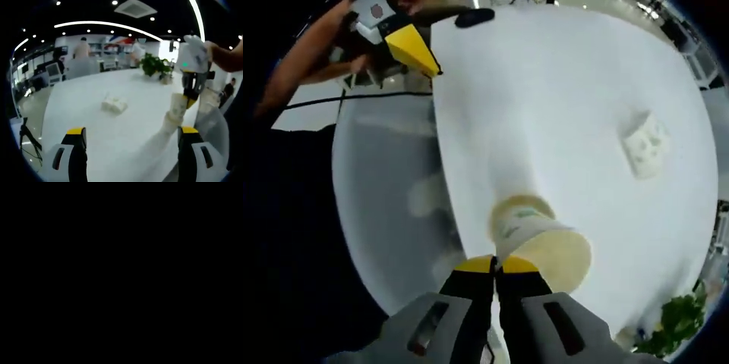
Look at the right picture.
* **real distance pixel (465, 105) to pixel (521, 147):** 12.3 centimetres.
* **pixel (567, 119) range from camera:** 23.5 centimetres.
* **lens-to-pixel (465, 105) distance:** 25.3 centimetres.
* **distance camera to pixel (471, 180):** 26.0 centimetres.
* **pixel (504, 112) observed depth:** 24.7 centimetres.
* **pixel (547, 83) depth estimate:** 23.4 centimetres.
* **pixel (521, 147) distance to camera:** 24.8 centimetres.
* **measured distance pixel (471, 180) to pixel (567, 119):** 19.4 centimetres.
